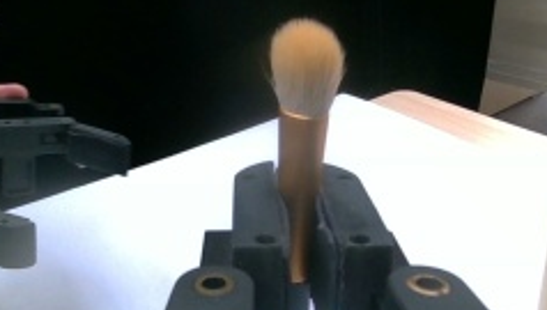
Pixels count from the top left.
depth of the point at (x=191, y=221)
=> approx. 17.5 inches
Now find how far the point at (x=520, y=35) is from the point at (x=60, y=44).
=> approx. 52.1 inches
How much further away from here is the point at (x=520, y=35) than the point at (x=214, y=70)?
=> approx. 12.8 inches
